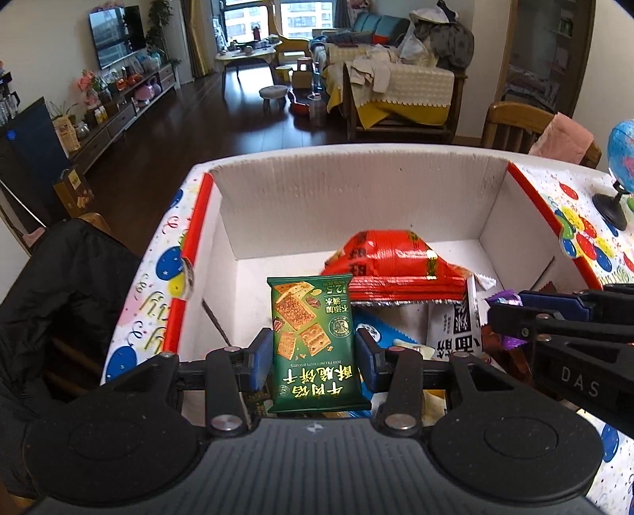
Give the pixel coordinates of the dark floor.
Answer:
(237, 118)

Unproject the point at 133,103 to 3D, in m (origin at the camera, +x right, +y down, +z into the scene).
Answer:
(-1.797, -1.597, 2.244)

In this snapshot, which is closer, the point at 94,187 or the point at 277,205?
the point at 277,205

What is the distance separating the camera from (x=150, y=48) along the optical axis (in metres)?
2.640

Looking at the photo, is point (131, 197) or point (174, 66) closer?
point (131, 197)

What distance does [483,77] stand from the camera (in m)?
1.497

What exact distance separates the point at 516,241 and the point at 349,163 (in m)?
0.172

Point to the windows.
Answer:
(277,15)

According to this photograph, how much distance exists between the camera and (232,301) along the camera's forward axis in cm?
25.1

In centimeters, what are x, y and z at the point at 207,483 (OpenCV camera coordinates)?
(-1.9, 3.9, 4.0)

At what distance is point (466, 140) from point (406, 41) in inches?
34.17

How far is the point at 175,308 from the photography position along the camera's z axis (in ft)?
0.450

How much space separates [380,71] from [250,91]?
6.337ft

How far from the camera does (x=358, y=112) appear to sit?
1675mm

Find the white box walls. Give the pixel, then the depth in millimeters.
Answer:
(349, 197), 251 millimeters

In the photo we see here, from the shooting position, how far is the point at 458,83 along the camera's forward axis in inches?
59.59

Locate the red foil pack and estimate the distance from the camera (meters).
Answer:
[388,258], 0.197 meters

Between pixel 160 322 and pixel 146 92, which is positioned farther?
pixel 146 92

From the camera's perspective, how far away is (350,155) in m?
0.223

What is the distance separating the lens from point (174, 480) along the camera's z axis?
0.039 meters

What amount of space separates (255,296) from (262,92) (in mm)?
2633
